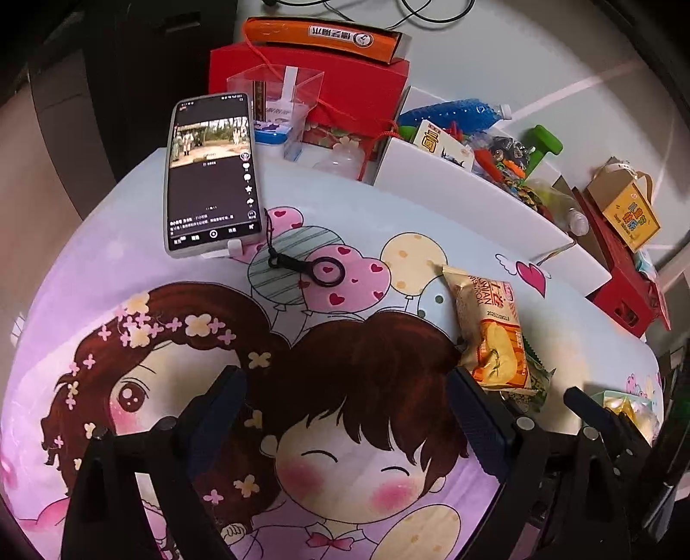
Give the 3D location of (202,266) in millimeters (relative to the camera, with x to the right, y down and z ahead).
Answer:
(-97, -21, 164)

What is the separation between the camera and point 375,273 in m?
0.194

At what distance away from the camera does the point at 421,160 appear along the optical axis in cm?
24.7

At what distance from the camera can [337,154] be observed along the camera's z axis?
13.53 inches

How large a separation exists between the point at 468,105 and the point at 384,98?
189 mm

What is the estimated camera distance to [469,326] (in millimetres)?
171

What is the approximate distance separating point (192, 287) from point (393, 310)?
0.139 m

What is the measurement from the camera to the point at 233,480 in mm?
108

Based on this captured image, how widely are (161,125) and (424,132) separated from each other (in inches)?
15.28

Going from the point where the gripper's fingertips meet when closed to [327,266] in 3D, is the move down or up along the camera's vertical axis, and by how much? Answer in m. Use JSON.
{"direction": "up", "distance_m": 0.057}

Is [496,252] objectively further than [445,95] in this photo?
No

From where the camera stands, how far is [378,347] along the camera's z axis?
167mm

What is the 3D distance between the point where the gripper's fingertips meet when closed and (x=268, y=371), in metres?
0.044

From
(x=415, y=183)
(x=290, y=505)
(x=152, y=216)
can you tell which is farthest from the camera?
(x=415, y=183)

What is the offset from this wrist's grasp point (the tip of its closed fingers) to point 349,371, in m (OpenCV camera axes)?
(0.004, 0.010, 0.024)

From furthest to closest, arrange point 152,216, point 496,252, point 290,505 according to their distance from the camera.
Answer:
point 496,252 → point 152,216 → point 290,505

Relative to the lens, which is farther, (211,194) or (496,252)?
(496,252)

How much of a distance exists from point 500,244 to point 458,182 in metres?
0.103

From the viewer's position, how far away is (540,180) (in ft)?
1.431

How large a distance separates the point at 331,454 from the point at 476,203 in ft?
0.934

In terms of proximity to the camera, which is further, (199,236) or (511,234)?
(511,234)

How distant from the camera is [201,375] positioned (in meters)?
0.128

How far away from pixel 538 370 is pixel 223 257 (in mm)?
252

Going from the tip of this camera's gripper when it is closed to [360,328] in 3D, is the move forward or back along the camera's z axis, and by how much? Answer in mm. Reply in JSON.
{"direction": "forward", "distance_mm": 41}

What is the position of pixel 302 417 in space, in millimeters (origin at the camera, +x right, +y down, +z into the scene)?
(-22, 66, 133)

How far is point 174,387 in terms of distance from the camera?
4.70 inches

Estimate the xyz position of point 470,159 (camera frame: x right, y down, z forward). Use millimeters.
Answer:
(195, -210, 334)
